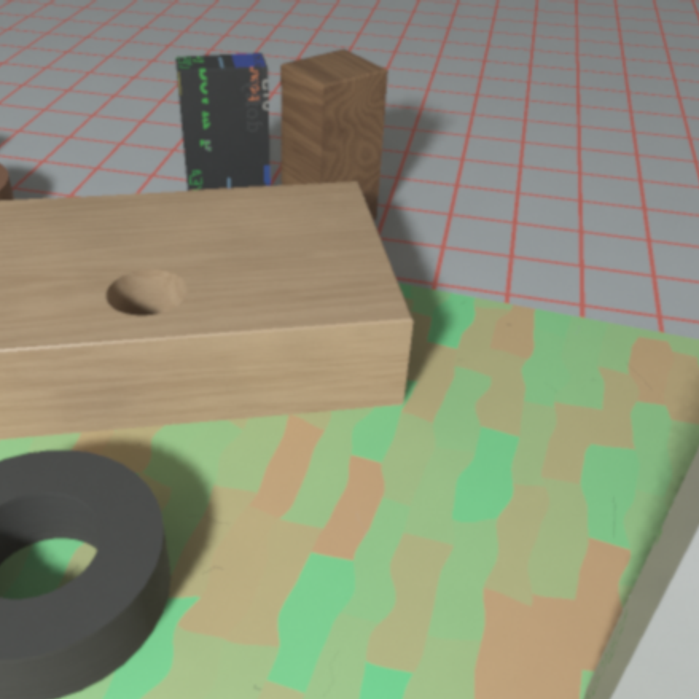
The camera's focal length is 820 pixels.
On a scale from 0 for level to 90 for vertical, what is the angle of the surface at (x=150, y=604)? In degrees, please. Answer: 90
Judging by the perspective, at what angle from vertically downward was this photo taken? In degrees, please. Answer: 51
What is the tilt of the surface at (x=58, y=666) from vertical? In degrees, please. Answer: 0
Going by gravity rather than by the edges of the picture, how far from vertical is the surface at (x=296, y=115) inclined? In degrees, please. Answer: 0
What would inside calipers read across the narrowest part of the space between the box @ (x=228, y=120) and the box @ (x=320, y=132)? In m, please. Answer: 0.006
